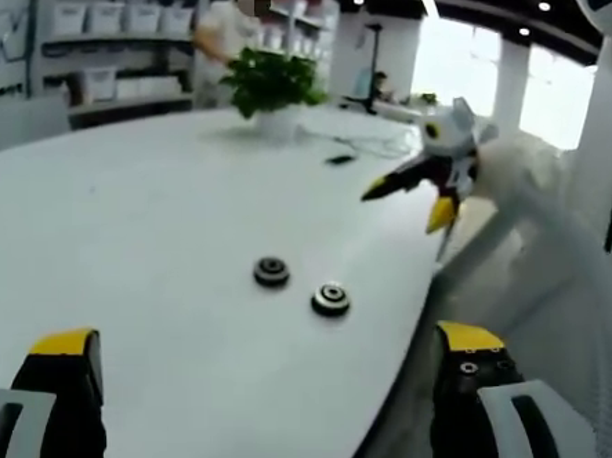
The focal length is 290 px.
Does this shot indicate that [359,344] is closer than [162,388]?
No

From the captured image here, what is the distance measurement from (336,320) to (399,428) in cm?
14.2

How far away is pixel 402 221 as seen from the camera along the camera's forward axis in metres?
0.549

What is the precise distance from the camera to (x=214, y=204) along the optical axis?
0.495 meters

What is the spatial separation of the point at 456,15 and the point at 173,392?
19.644 feet

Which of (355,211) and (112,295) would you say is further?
(355,211)

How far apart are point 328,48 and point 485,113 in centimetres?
302.5

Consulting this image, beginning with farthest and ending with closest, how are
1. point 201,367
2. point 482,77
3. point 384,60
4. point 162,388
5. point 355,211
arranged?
point 384,60 > point 482,77 > point 355,211 > point 201,367 > point 162,388

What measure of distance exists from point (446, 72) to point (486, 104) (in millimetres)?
923

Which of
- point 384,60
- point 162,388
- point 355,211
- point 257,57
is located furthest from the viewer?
point 384,60

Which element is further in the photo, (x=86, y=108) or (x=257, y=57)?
(x=86, y=108)

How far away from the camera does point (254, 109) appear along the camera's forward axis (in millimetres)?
879

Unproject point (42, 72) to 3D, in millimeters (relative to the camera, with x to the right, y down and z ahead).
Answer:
(-2143, -1250, 1415)

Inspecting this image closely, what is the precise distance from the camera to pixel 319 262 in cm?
40.2

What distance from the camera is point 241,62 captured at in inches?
33.28

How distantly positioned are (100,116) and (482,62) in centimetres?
575.9

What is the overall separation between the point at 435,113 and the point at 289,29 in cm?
369.5

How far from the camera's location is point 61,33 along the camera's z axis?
1103 millimetres

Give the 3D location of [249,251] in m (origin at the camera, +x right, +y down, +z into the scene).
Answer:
(-0.077, 0.032, 0.397)

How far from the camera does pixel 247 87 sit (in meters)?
0.838

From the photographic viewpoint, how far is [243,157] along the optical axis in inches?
29.16

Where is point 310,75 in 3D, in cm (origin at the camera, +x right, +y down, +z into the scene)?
(2.6, -49.4, 86.0)

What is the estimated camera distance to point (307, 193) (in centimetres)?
59.4
